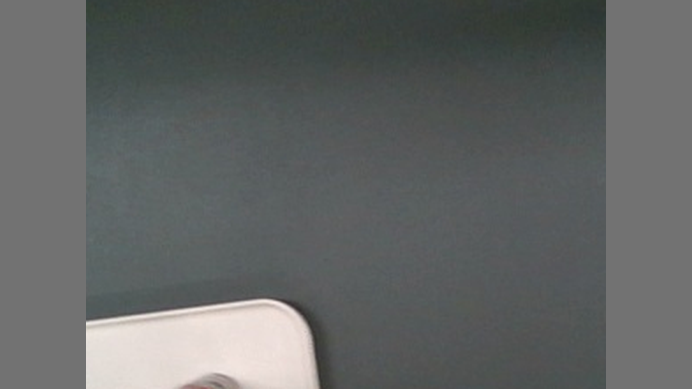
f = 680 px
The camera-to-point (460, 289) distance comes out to 49 centimeters.
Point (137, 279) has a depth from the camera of 55 centimeters.
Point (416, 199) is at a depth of 50 centimeters.
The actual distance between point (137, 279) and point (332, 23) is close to 25 centimeters.
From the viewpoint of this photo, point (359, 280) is 51 centimeters away.
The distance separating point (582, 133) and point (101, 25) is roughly 38 centimeters.
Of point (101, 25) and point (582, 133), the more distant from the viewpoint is point (101, 25).
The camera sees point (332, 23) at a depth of 52 centimeters.
